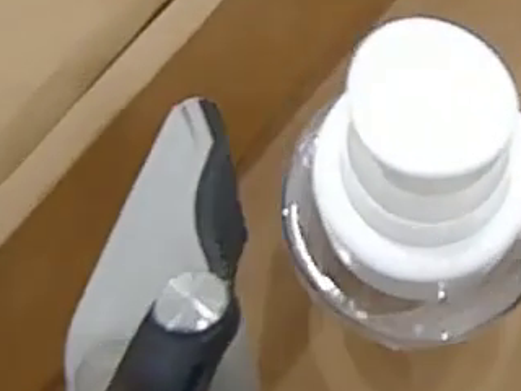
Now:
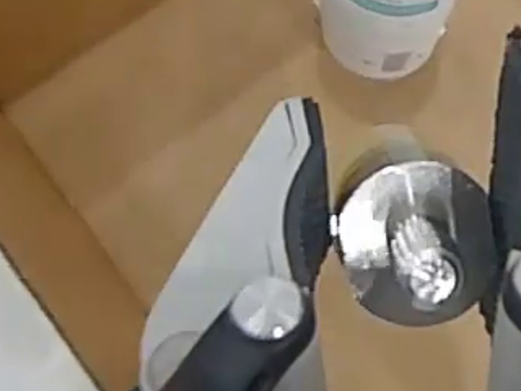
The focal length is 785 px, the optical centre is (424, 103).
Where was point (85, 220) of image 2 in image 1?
out of view
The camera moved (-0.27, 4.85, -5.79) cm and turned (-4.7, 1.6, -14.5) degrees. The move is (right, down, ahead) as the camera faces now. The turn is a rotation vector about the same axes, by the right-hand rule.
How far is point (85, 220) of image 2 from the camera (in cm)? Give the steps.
In image 1: out of view, so can't triangulate
Estimated depth ≈ 23.5 cm
